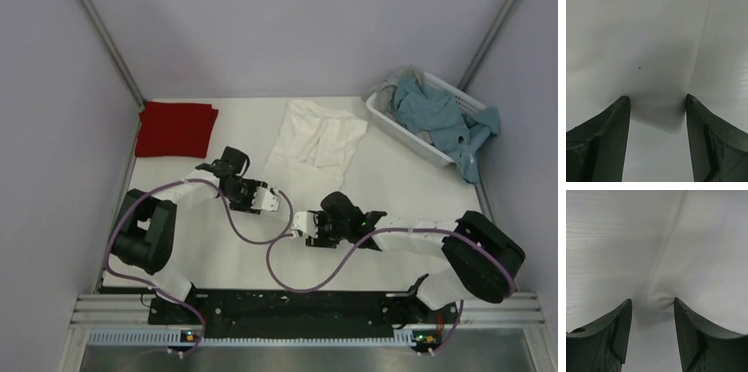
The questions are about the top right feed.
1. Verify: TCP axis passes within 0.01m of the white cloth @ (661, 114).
no
